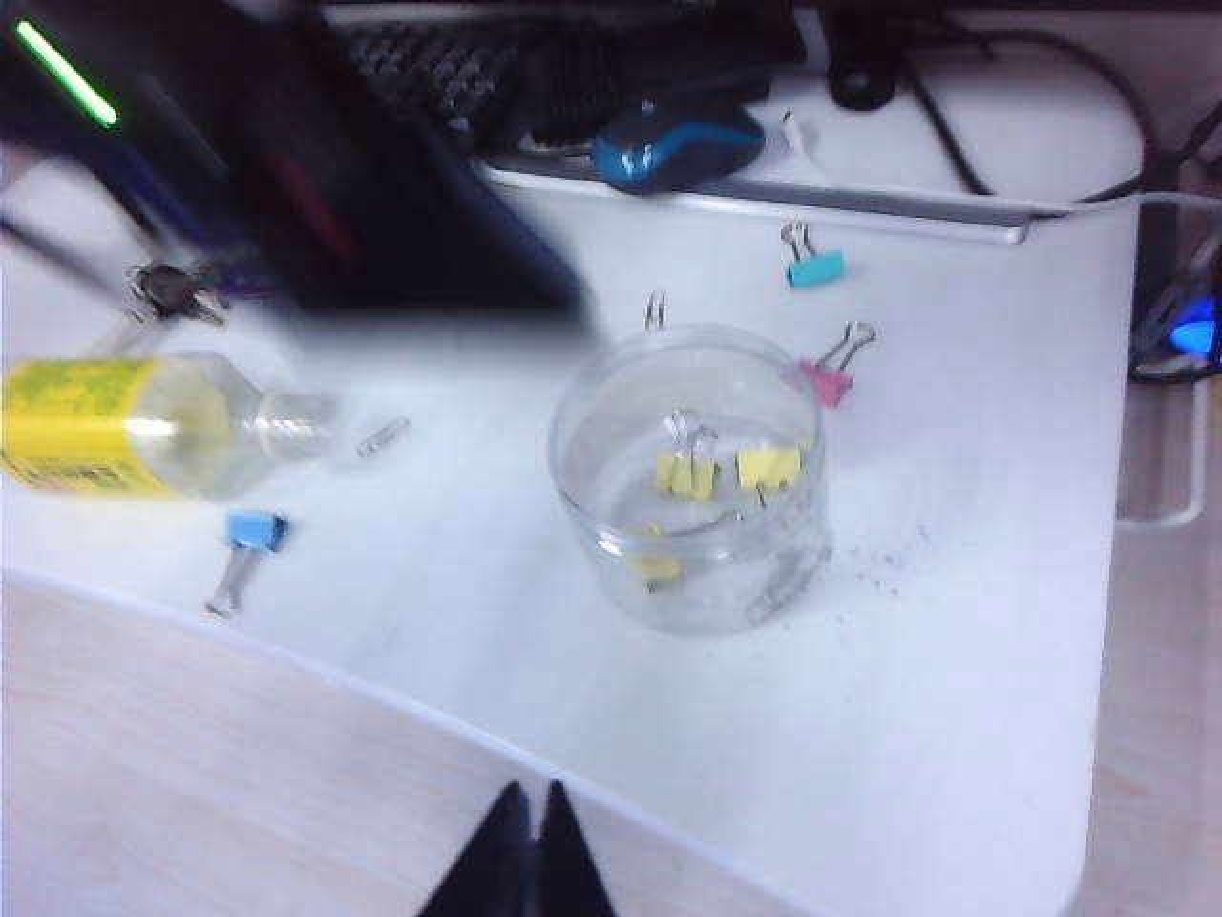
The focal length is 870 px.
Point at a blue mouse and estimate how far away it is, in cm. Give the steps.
Location: (678, 144)
Opposite edges: (593, 159), (765, 136)
Span in pixels = √((765 − 593)² + (159 − 136)²) = 174 px
Physical span ≈ 9.6 cm
Depth = focal length × physical span ÷ span in pixels = 870 × 9.6 ÷ 174 = 48.0 cm
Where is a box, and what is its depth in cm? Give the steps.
Location: (764, 383)
Opposite edges: (680, 328), (694, 633)
Span in pixels = √((694 − 680)² + (633 − 328)²) = 305 px
Physical span ≈ 11.7 cm
Depth = focal length × physical span ÷ span in pixels = 870 × 11.7 ÷ 305 = 33.4 cm
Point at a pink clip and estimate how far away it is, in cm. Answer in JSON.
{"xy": [831, 373], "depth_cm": 38.5}
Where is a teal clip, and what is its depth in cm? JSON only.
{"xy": [812, 264], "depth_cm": 41.6}
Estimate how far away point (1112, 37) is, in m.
0.470
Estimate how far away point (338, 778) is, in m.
0.385
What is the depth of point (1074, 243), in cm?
41.0
